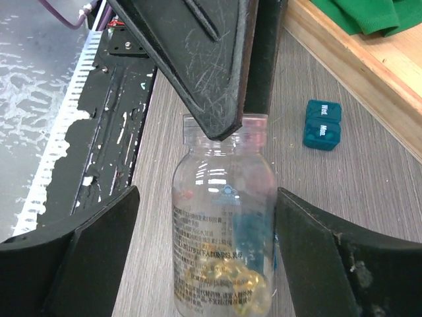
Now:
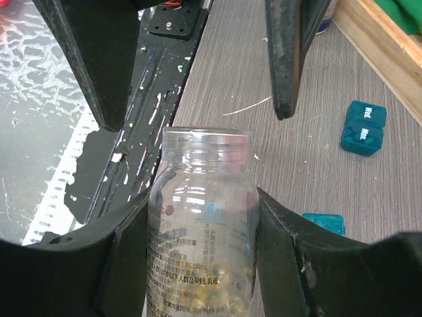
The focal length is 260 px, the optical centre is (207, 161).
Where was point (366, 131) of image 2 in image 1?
[325, 127]
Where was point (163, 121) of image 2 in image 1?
[131, 139]
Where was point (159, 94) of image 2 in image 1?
[125, 113]
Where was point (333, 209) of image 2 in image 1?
hidden
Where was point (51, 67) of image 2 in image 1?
[11, 97]
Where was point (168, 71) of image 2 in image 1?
[131, 90]
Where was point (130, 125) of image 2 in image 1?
[99, 146]
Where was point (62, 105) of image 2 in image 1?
[27, 134]
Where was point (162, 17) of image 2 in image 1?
[121, 37]
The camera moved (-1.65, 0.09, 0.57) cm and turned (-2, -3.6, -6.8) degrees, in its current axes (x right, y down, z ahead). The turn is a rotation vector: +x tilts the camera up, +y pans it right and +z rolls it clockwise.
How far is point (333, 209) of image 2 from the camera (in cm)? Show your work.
Same point in image 1: hidden, so can't triangulate
Depth by eye ~ 28.2 cm
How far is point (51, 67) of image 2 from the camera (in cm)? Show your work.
Same point in image 1: (11, 97)
Lens distortion: small
Without the rotation = (11, 97) rotated by (2, 3.6, 6.8) degrees = (43, 69)
Disparity in x = 43 - 51 = -8 px, too small to triangulate
Depth by eye ~ 39.4 cm
